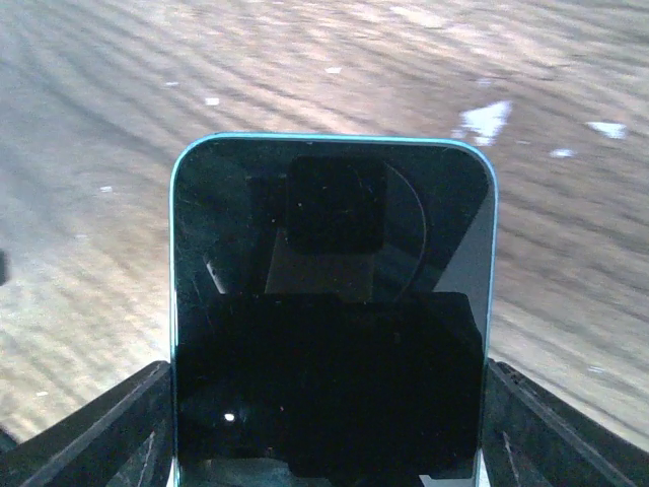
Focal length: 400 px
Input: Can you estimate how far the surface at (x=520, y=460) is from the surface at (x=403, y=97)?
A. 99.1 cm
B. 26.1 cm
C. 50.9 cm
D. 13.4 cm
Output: D
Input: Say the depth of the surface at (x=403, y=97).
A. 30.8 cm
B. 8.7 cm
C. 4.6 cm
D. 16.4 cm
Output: D
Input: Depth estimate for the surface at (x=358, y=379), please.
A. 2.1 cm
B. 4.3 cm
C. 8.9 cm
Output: C
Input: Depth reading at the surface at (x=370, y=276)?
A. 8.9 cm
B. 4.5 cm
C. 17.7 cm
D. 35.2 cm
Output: A
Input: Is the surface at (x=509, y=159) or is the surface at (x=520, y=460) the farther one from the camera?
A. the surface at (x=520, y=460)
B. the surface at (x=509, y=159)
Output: B
